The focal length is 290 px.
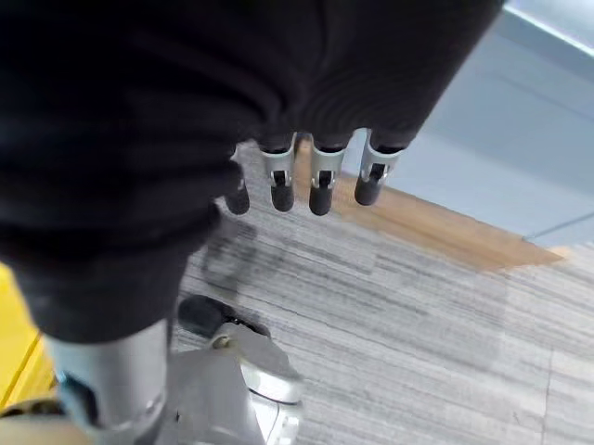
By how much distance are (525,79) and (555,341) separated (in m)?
0.728

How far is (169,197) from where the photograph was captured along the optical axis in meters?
0.061

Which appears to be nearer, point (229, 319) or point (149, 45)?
point (149, 45)

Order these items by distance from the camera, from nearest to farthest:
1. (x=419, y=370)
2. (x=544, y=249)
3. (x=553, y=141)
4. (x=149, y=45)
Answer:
(x=149, y=45), (x=553, y=141), (x=544, y=249), (x=419, y=370)

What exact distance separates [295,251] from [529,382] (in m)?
0.600

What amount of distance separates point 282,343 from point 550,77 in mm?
521

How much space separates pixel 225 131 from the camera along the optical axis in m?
0.066

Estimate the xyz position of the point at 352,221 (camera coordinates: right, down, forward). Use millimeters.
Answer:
(150, -35, 635)

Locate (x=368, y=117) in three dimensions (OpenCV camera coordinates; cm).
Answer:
(2.8, -3.9, 9.7)

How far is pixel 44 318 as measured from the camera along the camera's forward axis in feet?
0.205

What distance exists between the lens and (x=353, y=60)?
72mm

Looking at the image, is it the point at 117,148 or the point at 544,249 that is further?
the point at 544,249

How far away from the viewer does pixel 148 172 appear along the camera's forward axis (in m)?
0.056

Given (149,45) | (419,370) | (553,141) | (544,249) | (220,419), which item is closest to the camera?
(149,45)

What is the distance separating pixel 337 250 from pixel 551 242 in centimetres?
34.2

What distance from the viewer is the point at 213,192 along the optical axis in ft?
0.239

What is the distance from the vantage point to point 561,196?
1.131ft

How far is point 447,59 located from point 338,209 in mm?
567

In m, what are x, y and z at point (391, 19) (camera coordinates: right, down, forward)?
(0.023, -0.047, 0.063)

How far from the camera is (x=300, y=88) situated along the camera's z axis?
7.5cm

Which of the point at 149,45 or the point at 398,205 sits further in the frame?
the point at 398,205

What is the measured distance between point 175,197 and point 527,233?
0.560 meters

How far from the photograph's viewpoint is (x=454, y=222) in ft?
1.694
